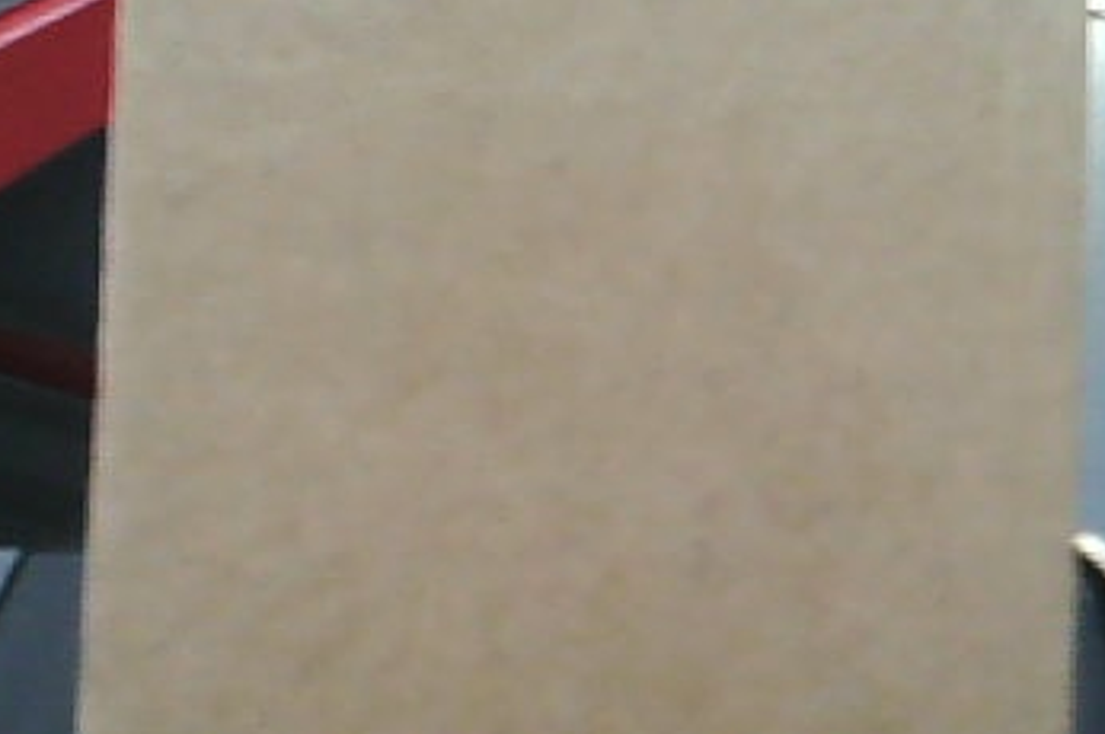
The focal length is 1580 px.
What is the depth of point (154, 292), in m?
0.080
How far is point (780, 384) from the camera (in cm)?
7.9
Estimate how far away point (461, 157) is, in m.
0.080
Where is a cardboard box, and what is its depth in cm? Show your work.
Position in the image: (589, 240)
Opposite edges: (107, 257), (1081, 285)
Size in the image = sqrt((1081 - 107)**2 + (285 - 257)**2) = 974 px
Real size ~ 4.9 cm
Depth = focal length * real size / size in the image = 1580 * 4.9 / 974 = 7.9 cm
